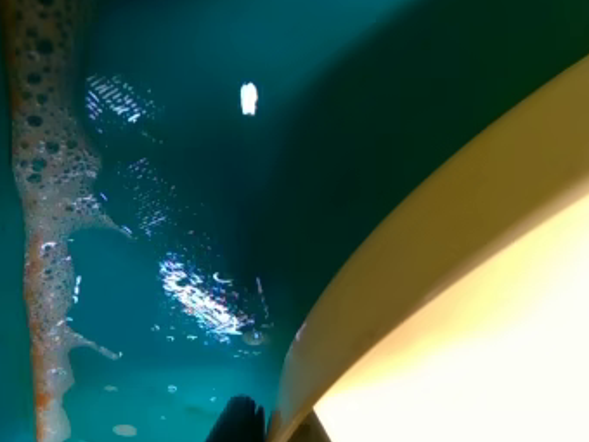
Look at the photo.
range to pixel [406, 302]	6.4 centimeters
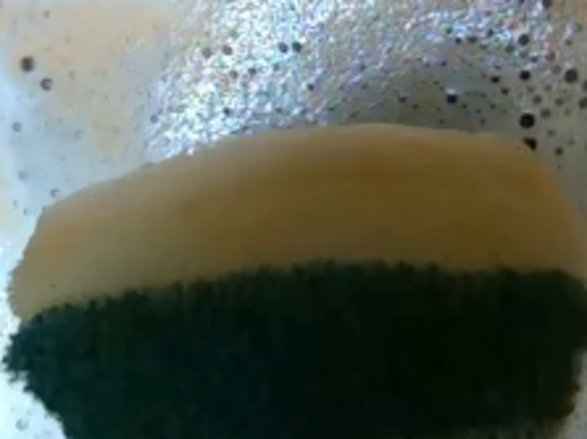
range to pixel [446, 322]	7.3 centimeters
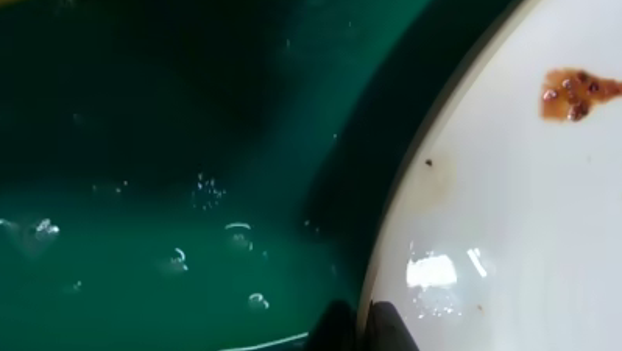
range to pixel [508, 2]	8.6 centimeters
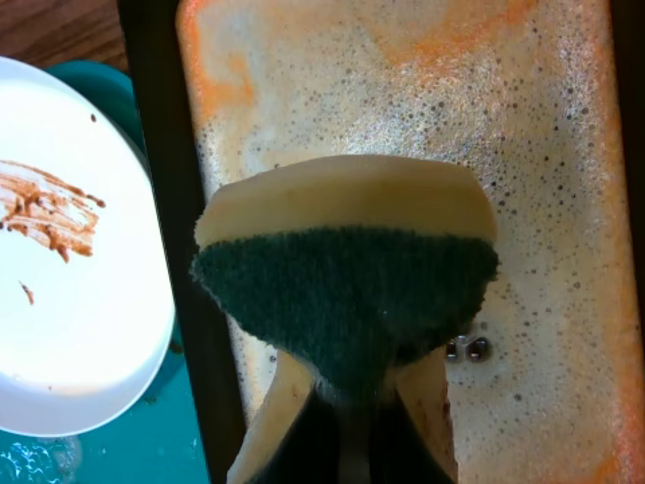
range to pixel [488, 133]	16.9 centimeters
